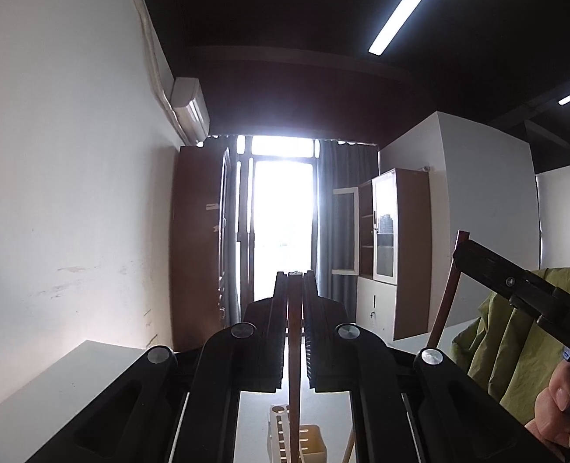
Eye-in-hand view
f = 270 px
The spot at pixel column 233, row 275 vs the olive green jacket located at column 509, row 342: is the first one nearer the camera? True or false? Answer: false
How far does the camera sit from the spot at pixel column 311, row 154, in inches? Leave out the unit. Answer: 133.7
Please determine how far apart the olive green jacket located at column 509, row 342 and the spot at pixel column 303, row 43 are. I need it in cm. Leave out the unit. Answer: 244.4
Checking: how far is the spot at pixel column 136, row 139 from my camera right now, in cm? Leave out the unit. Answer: 131.9
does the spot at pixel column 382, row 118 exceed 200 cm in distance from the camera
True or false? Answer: true
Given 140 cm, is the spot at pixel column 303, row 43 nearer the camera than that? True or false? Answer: false
